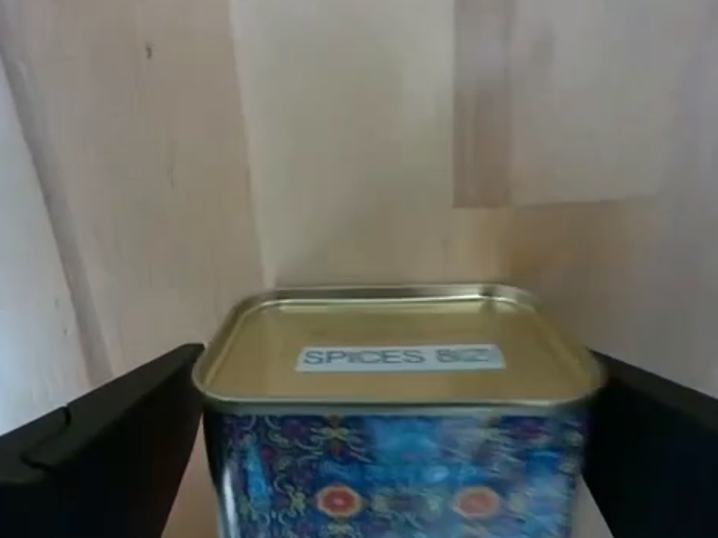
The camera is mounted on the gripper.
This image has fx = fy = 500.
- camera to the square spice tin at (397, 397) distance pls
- 82 mm
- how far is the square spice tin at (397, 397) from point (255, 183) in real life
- 56 mm
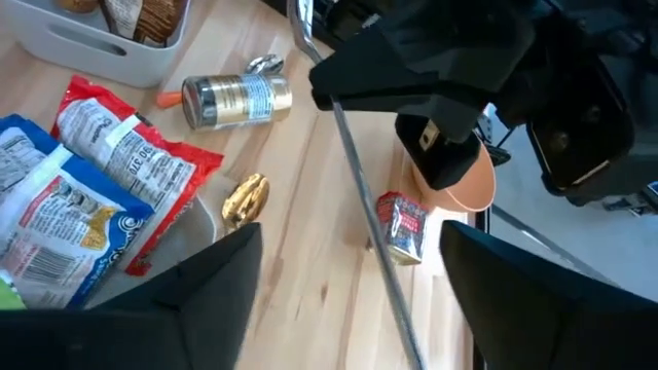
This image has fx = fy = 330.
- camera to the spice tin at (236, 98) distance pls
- 355 mm
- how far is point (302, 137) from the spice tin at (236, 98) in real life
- 122 mm
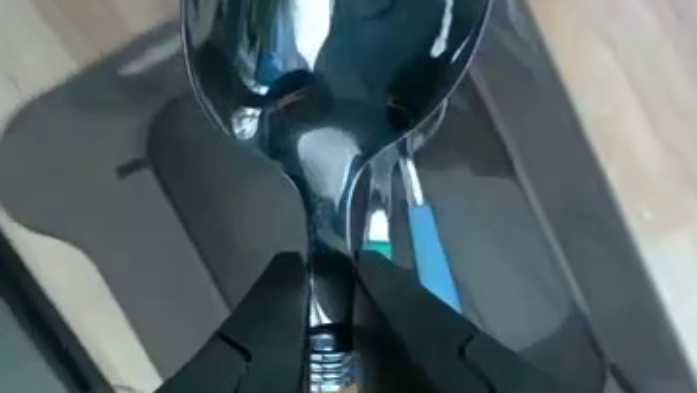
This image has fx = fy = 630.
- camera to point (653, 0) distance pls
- 210 mm
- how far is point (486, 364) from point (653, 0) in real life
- 180 mm
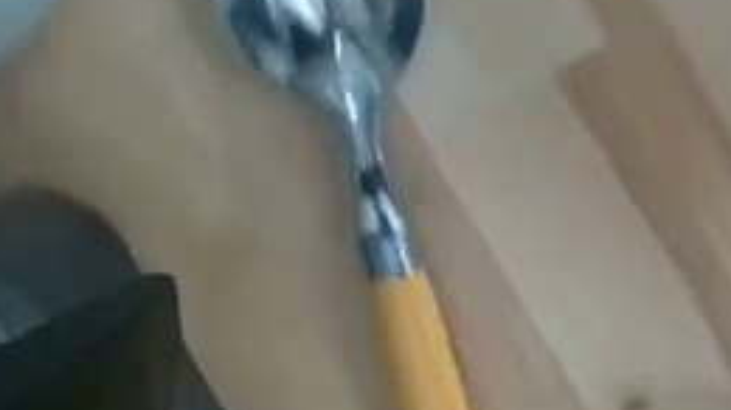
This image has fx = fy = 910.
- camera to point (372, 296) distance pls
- 201 mm
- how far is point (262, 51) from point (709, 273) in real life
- 104 mm
